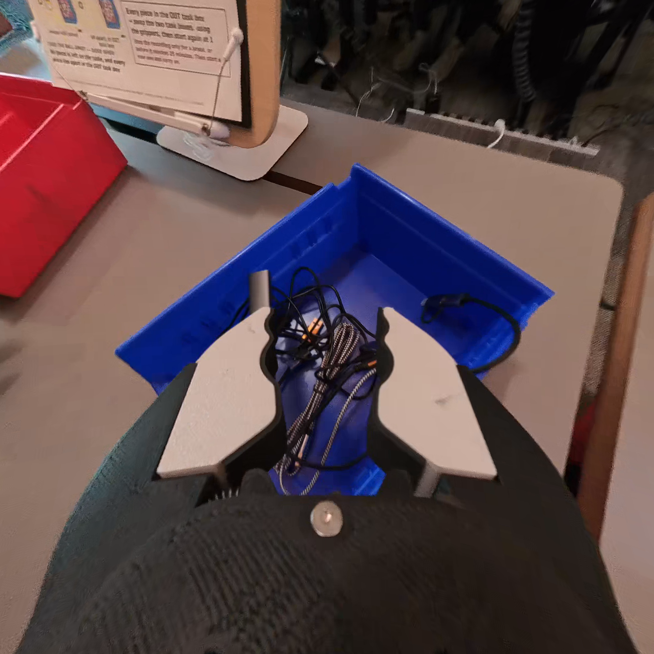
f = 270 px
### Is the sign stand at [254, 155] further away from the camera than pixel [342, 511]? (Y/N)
Y

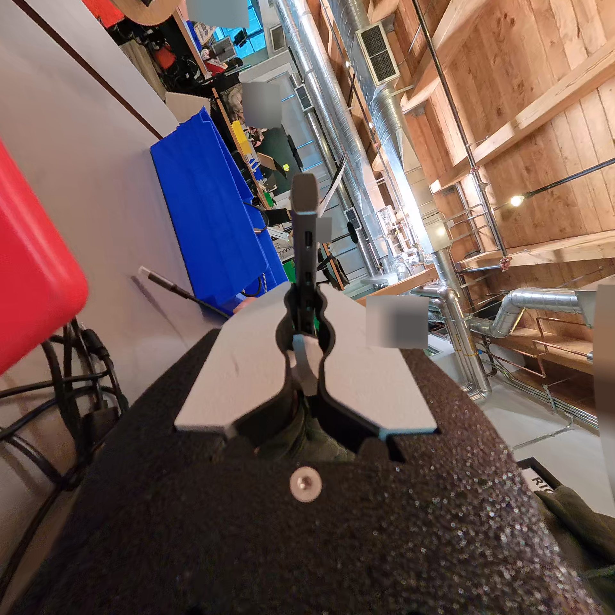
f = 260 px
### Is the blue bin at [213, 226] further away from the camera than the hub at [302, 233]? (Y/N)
Y

